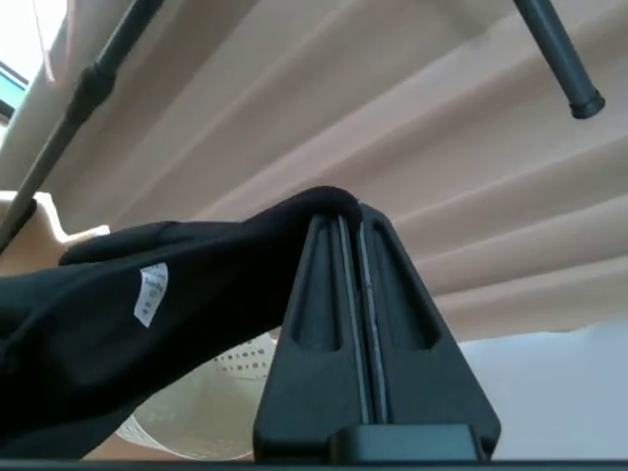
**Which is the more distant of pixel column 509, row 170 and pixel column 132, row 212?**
Pixel column 132, row 212.

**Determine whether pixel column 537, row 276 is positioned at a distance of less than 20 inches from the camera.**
No.

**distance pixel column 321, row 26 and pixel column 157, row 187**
About 21.8 inches.

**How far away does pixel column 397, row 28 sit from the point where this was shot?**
About 21.4 inches.

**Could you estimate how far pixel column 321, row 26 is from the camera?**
About 23.7 inches.

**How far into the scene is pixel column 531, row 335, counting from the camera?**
About 40.1 inches.

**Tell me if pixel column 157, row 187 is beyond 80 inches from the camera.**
No.

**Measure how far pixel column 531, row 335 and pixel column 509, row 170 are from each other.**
About 22.4 inches.

